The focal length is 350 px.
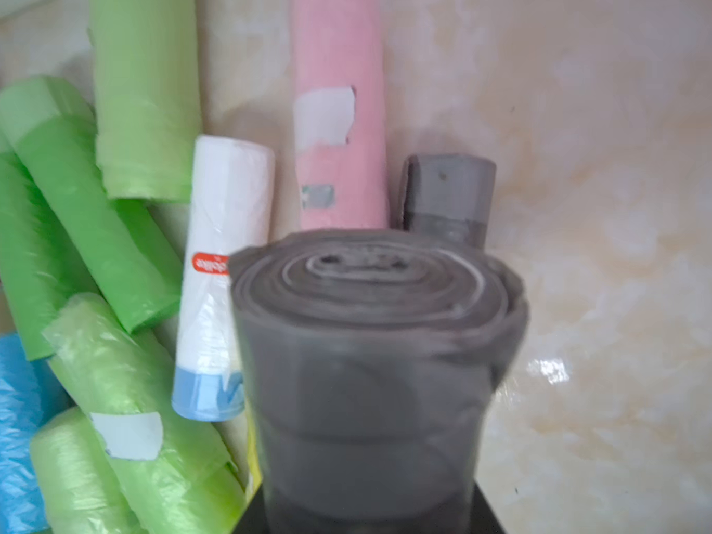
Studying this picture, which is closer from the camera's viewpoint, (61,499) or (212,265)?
(212,265)

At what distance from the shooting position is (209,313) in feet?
0.622

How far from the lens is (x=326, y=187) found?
0.164 m

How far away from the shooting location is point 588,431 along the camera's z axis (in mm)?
203

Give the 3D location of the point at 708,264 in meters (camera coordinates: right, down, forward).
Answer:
(0.188, -0.001, 0.185)

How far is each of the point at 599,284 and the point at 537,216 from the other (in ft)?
0.160

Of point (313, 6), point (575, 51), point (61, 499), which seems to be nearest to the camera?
point (313, 6)

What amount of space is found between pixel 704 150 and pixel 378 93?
17.3cm

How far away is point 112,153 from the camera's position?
0.597 ft

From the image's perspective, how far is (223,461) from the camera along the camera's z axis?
0.223 meters

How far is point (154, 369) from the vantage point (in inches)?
8.29

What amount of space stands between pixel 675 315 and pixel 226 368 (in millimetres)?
247

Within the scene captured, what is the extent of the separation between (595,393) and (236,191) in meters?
0.225

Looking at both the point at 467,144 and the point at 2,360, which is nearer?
the point at 467,144

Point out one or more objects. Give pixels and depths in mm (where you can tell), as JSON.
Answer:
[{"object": "grey roll", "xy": [376, 333]}, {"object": "pink roll", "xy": [334, 42], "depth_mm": 155}]

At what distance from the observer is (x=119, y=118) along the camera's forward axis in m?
0.181

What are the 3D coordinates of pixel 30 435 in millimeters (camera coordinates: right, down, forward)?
(-208, 100, 227)

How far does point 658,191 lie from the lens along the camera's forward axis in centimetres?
18.5
